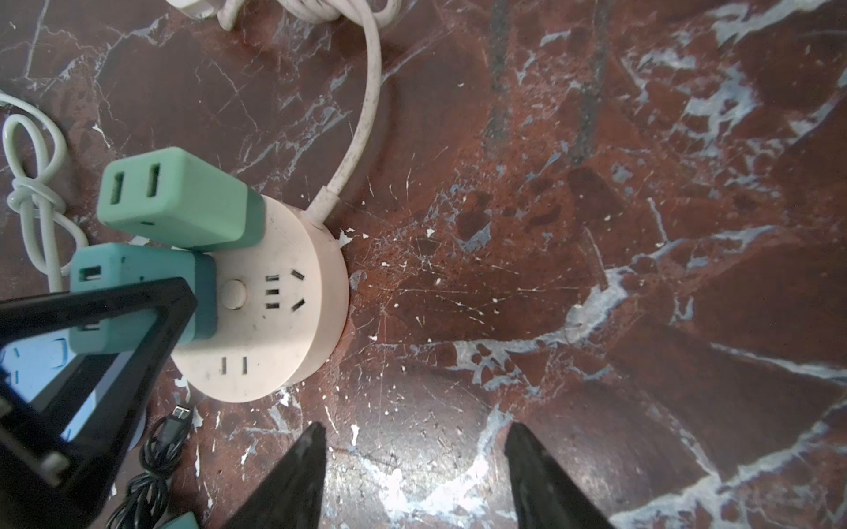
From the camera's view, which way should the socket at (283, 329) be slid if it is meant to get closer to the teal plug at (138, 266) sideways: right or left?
left
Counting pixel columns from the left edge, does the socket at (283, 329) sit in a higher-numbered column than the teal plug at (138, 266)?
yes
